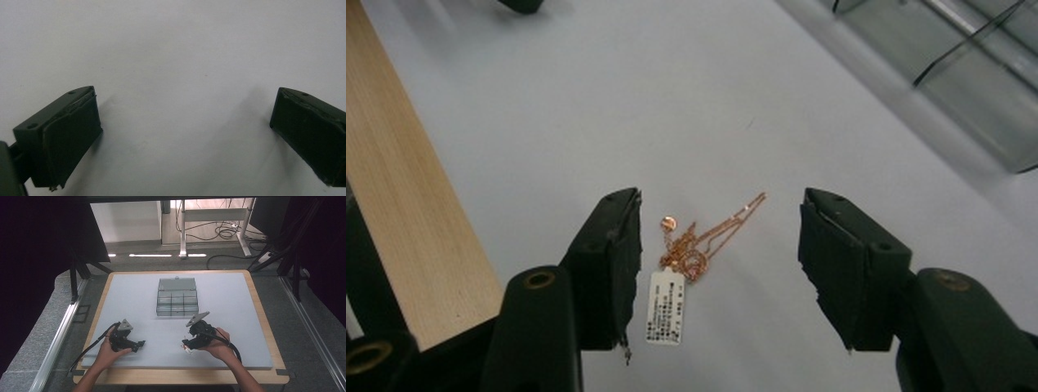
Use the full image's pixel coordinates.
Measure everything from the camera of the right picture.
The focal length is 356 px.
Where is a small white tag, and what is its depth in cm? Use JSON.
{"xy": [663, 304], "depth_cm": 15.8}
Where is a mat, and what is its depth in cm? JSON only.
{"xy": [673, 98], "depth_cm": 19.1}
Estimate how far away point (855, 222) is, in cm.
8.2
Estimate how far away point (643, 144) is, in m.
0.183
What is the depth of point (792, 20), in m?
0.204
